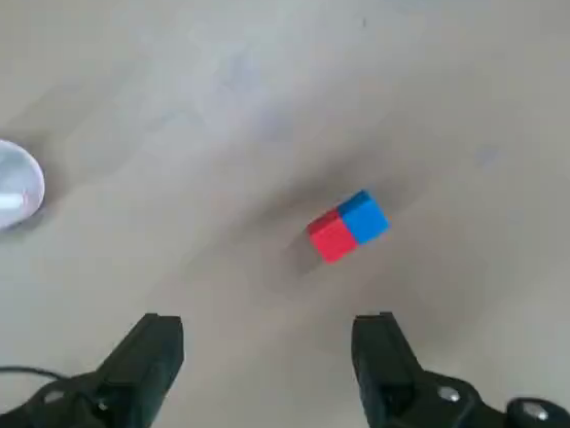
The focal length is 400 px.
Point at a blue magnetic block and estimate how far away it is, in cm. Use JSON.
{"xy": [365, 216], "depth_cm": 37.5}
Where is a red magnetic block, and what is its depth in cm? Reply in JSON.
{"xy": [329, 236], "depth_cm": 37.4}
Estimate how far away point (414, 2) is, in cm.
37.0
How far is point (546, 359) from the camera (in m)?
0.471
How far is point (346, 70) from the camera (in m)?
0.379
